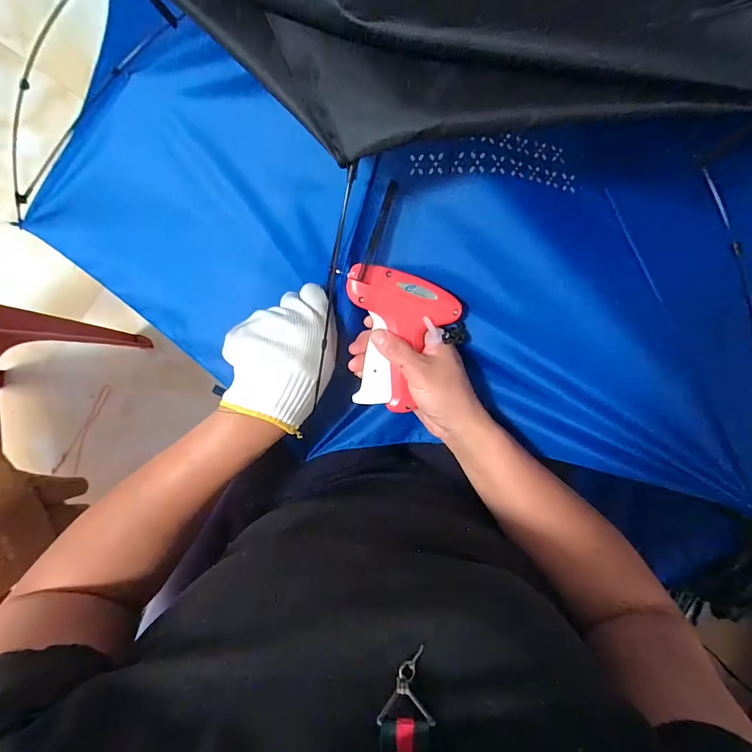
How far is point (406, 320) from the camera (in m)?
0.33
